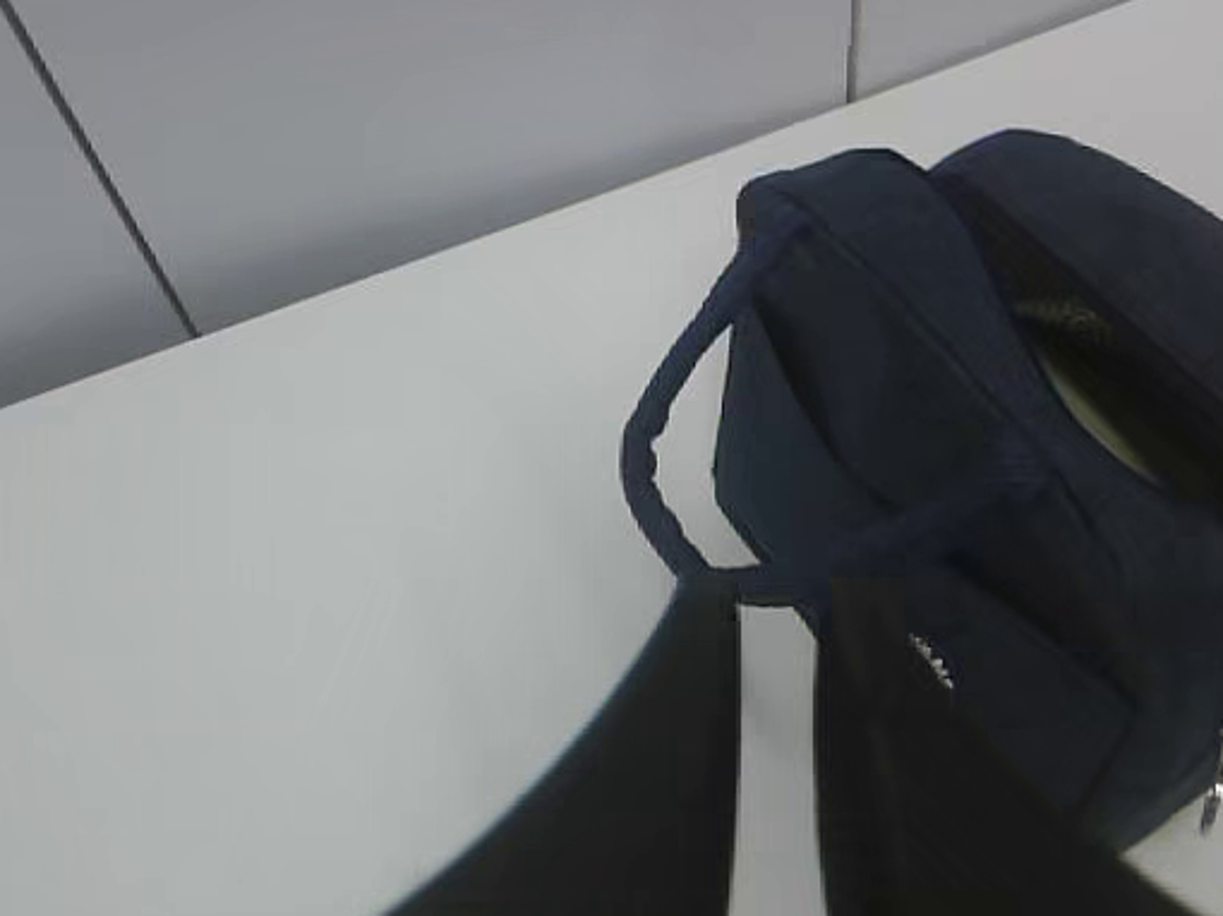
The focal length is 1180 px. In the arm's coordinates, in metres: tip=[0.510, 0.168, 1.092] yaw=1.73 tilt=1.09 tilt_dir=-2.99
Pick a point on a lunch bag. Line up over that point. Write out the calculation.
Lunch bag: pixel (1068, 416)
Where the gripper would land: below the image
Error right in the image ≈ 0.078 m
Error up in the image ≈ 0.131 m
Image right, in the arm's axes = (cos(yaw), sin(yaw)) = (cos(1.73), sin(1.73)) = (-0.159, 0.987)
Image up, in the arm's axes = (-sin(yaw), cos(yaw)) = (-0.987, -0.159)
Move = error right × image right + error up × image up = 0.078 × (-0.159, 0.987) + 0.131 × (-0.987, -0.159) = (-0.142, 0.056) m
New position = tip + move = (0.510, 0.168) + (-0.142, 0.056) = (0.368, 0.224) m
Distance to move = √((-0.142)² + 0.056²) = 0.153 m
Lined up to begin with (within 0.02 m)? 0.153 ≥ 0.02, so no
